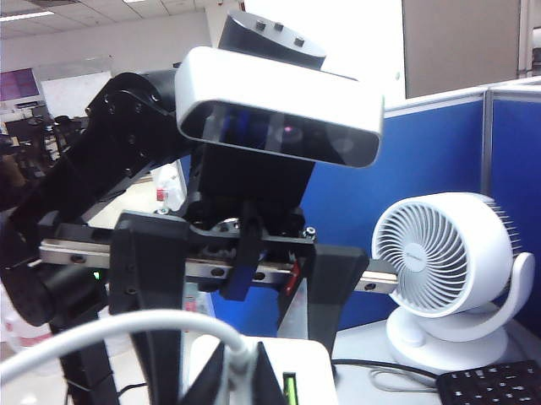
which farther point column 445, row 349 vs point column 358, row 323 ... Point column 358, row 323
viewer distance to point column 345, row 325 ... 696 millimeters
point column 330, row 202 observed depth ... 640 millimeters
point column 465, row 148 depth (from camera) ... 664 millimeters
